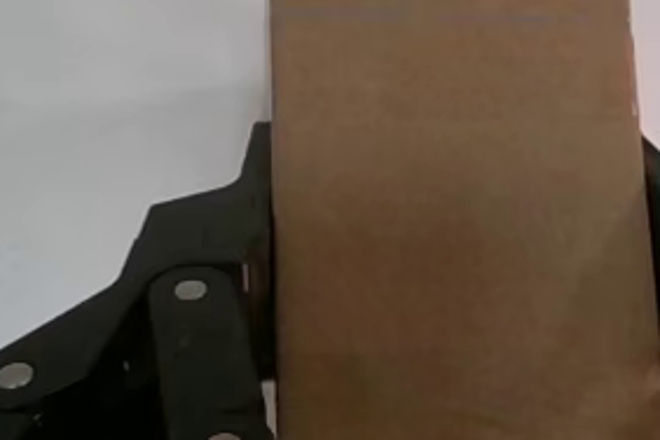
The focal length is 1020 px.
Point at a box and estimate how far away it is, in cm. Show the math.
Position in the image: (471, 408)
Opposite edges: (274, 153), (638, 121)
Apparent size = √((638 − 274)² + (153 − 121)²) = 365 px
Actual size ≈ 5.0 cm
Distance = focal length × actual size / apparent size = 1020 × 5.0 / 365 = 14.0 cm
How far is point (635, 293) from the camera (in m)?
0.14
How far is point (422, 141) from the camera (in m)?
0.14
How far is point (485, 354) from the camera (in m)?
0.13
